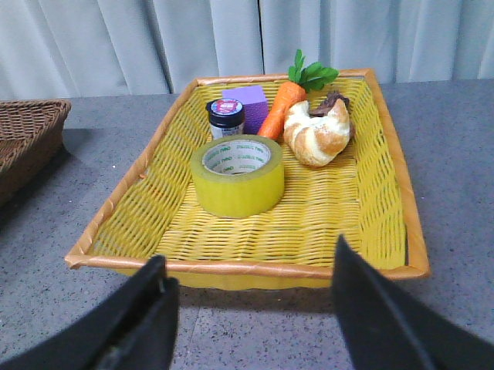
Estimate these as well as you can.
Q: In the sentence 'the tape is ___ than the dark-lidded jar', which word makes the sentence false, smaller or bigger?
[a] smaller
[b] bigger
A: a
Q: In pixel coordinates, is x of the dark-lidded jar minus x of the toy carrot negative or positive?
[a] negative
[b] positive
A: a
Q: If a laser dot intended for the dark-lidded jar fell on the croissant, would the dot be off to the right or left of where it should be?
[a] right
[b] left
A: a
Q: Which one would be too big for the other's tight-fitting case, the tape or the dark-lidded jar?
[a] the dark-lidded jar
[b] the tape
A: b
Q: Which way should the camera pan to bring the brown basket located at (x=32, y=123) to the middle of the frame: left or right?
[a] right
[b] left
A: b
Q: If you cut the picture in two and binned the half without the part of the brown basket located at (x=32, y=123), which half, right or left, did you bin?
[a] right
[b] left
A: a
